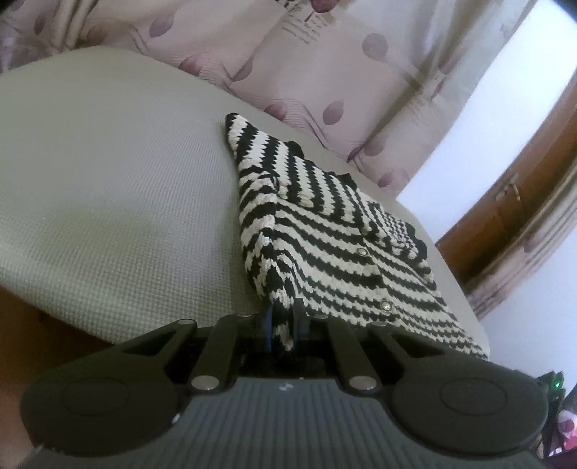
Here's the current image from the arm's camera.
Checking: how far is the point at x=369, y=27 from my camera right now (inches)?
19.1 in.

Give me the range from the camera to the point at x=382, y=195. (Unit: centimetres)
80.6 cm.

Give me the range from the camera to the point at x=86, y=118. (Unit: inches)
8.8 in.

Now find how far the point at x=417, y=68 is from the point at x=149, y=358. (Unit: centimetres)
84.0 cm.

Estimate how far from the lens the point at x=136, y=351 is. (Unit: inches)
2.7 in.

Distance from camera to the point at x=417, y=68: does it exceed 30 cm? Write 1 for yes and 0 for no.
1

